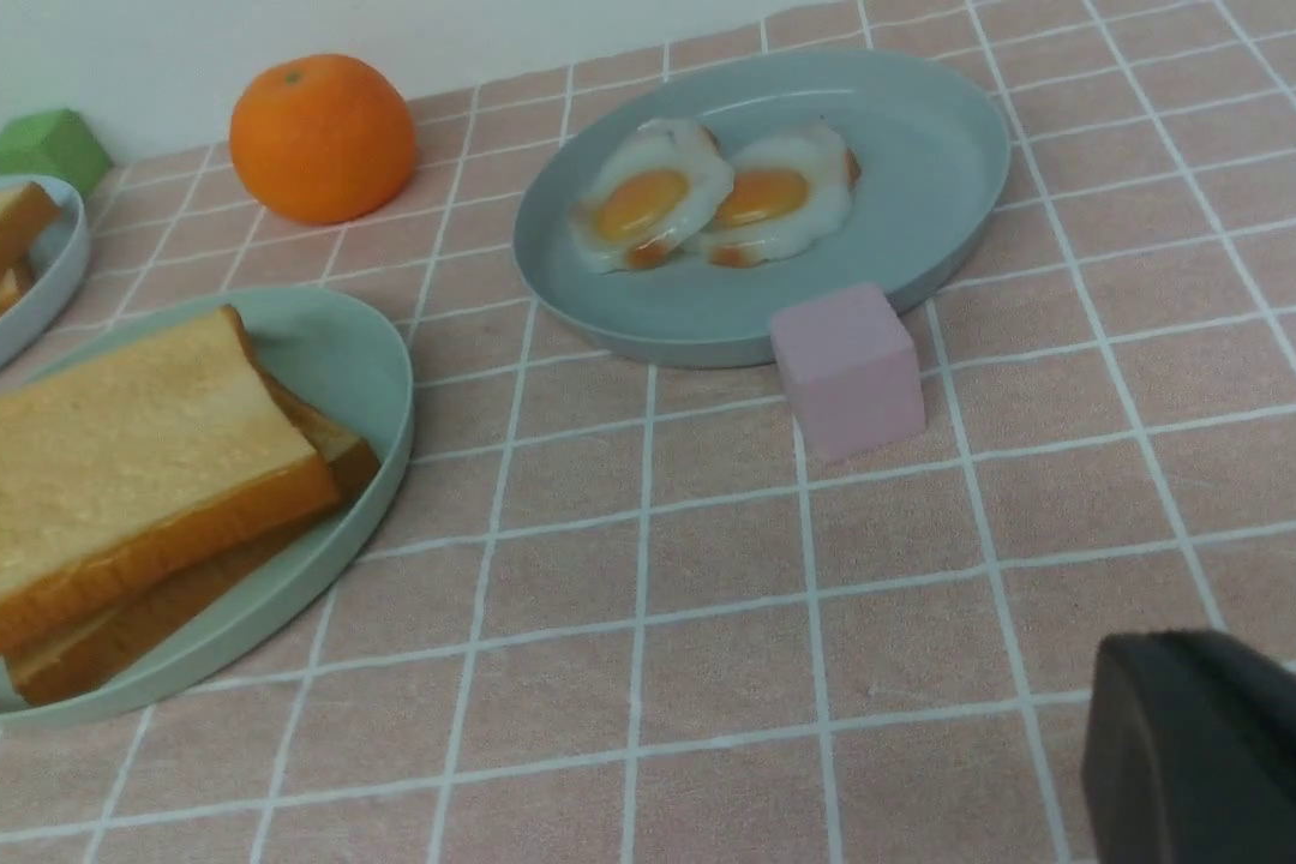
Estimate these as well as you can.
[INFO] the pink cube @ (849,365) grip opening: 3.7 centimetres
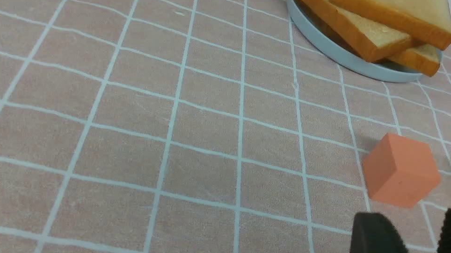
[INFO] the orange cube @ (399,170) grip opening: 5.5 centimetres
